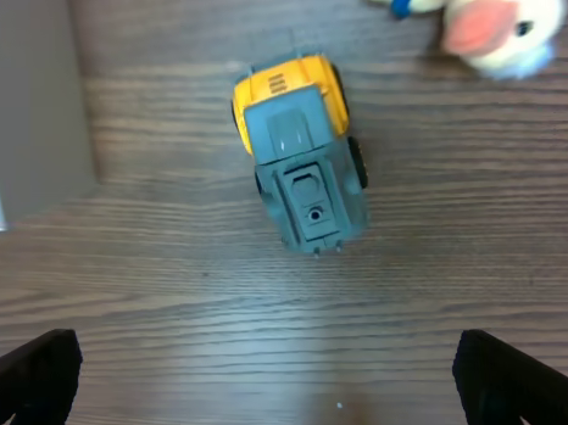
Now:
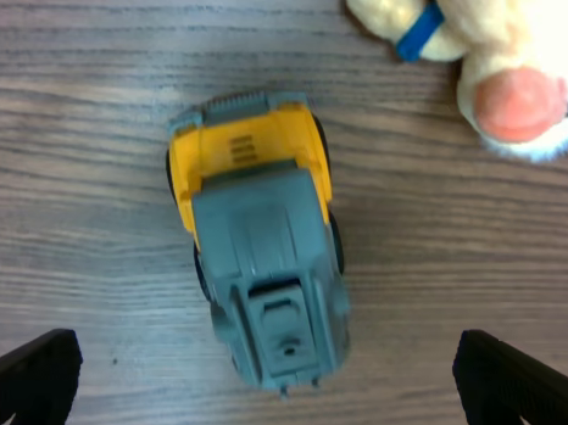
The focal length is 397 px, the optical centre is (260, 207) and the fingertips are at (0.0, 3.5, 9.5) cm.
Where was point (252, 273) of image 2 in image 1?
[284, 158]
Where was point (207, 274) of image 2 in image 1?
[258, 167]
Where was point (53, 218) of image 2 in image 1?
[160, 163]
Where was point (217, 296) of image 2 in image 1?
[265, 184]
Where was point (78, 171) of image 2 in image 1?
[176, 126]
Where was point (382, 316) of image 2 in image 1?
[413, 231]
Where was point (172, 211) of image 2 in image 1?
[238, 147]
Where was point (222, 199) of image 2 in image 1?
[262, 109]
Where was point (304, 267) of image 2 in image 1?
[320, 153]
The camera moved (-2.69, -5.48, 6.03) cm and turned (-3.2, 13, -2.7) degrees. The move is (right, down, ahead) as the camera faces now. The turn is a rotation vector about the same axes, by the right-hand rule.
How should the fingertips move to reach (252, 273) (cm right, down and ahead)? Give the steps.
Same point in image 1: (284, 158)
Lens distortion: small
With the camera's turn undone = (284, 158) rotated by (3.2, -13, 2.7) degrees = (196, 134)
Shift in y = 134 - 273 = -139 px
Pixels from centre = 134 - 207 = -73 px
Depth = (focal length * move down - pixels from centre * move ahead) / shift = (397 * (-5.48) - (-73) * 6.03) / (-139) = (-2175.56 - (-440.19)) / (-139) = -1735.37 / (-139) = 12.5 cm
Right of the camera = (x - centre x) * depth / focal length = (252 - 260) * 12.5 / 397 = -0.3 cm
Down from the camera = (y - centre y) * depth / focal length = (273 - 207) * 12.5 / 397 = 2.1 cm
Offset = (right, down, depth) - fingertips = (-0.3, 2.1, 12.5) - (0.0, 3.5, 9.5) = (-0.3, -1.4, 3.0) cm
Between the fingers? no
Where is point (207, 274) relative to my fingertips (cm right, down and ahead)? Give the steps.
Same point in image 1: (258, 167)
Lens distortion: small
With the camera's turn undone = (258, 167) rotated by (3.2, -13, 2.7) degrees = (168, 141)
Shift in y = 141 - 274 = -133 px
Pixels from centre = 141 - 207 = -66 px
Depth = (focal length * move down - pixels from centre * move ahead) / shift = (397 * (-5.48) - (-66) * 6.03) / (-133) = (-2175.56 - (-397.98)) / (-133) = -1777.58 / (-133) = 13.4 cm
Right of the camera = (x - centre x) * depth / focal length = (207 - 260) * 13.4 / 397 = -1.8 cm
Down from the camera = (y - centre y) * depth / focal length = (274 - 207) * 13.4 / 397 = 2.3 cm
Offset = (right, down, depth) - fingertips = (-1.8, 2.3, 13.4) - (0.0, 3.5, 9.5) = (-1.8, -1.2, 3.9) cm
Between the fingers? no
